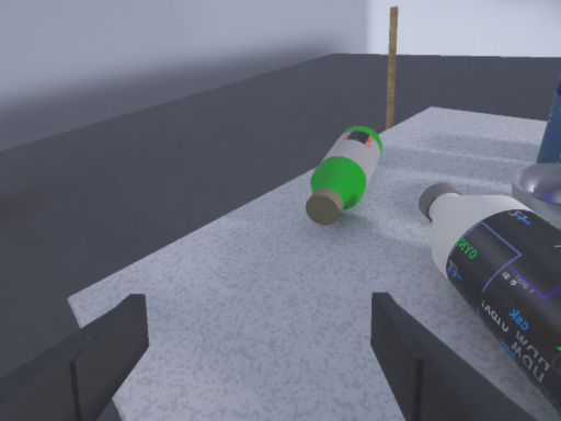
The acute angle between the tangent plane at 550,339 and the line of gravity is 29°.
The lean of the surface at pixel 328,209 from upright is 0°.
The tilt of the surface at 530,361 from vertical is 1°.
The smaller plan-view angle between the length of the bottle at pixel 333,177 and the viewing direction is 29°.
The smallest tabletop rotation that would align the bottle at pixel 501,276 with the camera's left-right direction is 82°.
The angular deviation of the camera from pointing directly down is 58°.
